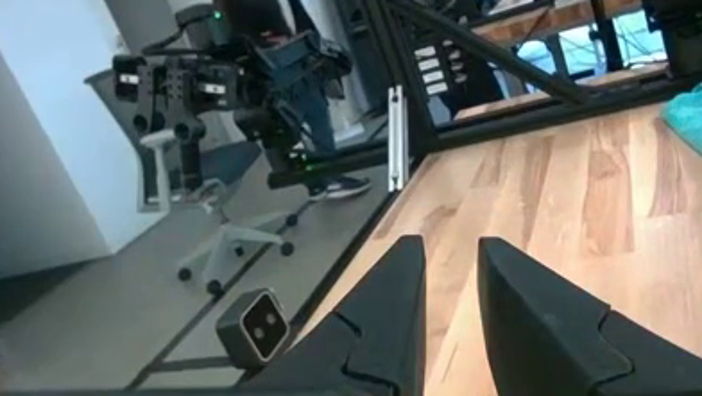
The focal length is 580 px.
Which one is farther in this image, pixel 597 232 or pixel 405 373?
pixel 597 232

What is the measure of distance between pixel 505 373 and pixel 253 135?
85.0cm

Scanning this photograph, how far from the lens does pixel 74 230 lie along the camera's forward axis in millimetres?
4101

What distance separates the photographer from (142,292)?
3311mm

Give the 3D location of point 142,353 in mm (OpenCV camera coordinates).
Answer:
(-882, 662, 2642)

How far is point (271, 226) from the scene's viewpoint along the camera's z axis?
322.2 cm

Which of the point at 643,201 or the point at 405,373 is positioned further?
the point at 643,201

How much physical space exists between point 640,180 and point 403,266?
502mm

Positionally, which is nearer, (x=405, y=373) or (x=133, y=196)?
(x=405, y=373)

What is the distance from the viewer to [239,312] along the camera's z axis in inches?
18.41

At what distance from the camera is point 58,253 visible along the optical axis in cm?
422.9

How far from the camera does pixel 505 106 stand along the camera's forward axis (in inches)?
35.36

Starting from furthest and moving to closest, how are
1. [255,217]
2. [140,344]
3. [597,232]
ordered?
1. [255,217]
2. [140,344]
3. [597,232]

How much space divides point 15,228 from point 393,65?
13.672 ft

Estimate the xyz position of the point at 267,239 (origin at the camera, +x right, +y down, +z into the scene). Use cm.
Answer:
(-41.9, 20.7, 309.1)

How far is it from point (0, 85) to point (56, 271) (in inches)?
52.78

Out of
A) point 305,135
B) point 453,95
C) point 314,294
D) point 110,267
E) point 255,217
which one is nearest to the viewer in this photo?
point 314,294

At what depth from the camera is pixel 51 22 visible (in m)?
3.996

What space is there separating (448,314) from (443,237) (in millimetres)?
135

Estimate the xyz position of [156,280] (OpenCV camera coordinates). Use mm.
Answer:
(-1076, 455, 3431)

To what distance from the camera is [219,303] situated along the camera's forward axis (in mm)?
2788

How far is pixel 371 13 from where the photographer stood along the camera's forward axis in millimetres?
762

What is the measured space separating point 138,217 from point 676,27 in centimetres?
409.3
